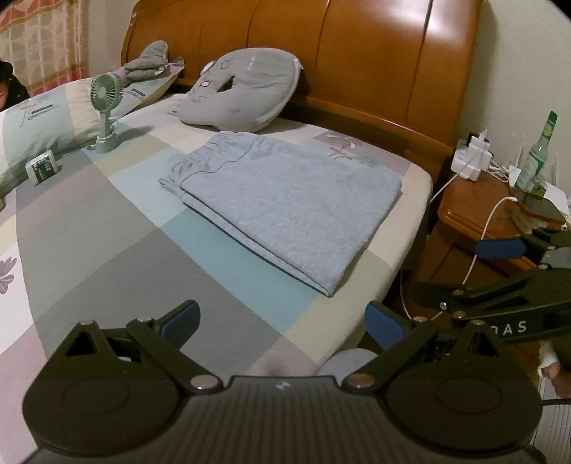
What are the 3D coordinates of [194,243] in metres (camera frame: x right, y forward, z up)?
(-0.118, 0.343, -0.003)

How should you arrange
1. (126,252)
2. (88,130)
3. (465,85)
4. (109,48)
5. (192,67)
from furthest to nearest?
(109,48), (192,67), (88,130), (465,85), (126,252)

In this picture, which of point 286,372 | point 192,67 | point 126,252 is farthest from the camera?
point 192,67

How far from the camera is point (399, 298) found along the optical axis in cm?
56.3

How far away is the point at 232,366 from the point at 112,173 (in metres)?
0.479

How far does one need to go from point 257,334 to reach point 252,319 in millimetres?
19

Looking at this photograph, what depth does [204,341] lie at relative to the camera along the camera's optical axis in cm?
25.1

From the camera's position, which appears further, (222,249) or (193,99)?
(193,99)

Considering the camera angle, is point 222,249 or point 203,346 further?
point 222,249

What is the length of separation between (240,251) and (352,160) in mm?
317

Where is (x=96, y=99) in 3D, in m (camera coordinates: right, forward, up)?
(-0.470, 0.477, 0.360)

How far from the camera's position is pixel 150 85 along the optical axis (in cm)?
80.9

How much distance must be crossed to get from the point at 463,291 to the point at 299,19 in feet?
2.446

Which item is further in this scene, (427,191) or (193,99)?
(193,99)

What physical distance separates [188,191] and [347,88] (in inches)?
18.25

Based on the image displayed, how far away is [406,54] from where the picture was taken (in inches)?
16.95

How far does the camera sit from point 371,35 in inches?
17.85

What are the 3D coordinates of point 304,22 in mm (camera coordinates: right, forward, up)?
(57, 527, 580)

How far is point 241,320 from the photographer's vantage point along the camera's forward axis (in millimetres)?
272

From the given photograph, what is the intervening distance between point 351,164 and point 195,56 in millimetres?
793

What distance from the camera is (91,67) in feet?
4.976

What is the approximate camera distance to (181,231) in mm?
358

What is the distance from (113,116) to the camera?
2.386 feet
